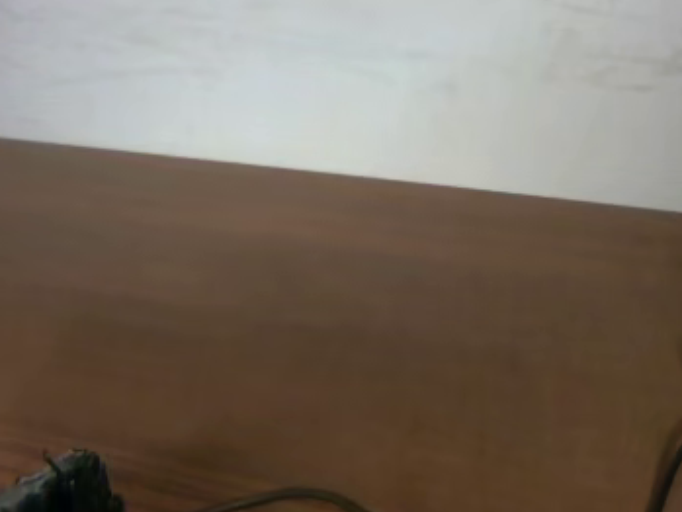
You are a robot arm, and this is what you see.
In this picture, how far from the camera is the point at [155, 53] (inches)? 25.4 inches.
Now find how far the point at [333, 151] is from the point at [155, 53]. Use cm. Estimated: 19.7 centimetres.
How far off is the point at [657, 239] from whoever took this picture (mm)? Its depth is about 522 millimetres.
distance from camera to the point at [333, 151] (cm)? Estimated at 64.0 centimetres.
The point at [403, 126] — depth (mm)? Roughly 607 millimetres from the viewpoint.
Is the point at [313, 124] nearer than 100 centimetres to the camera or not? Yes
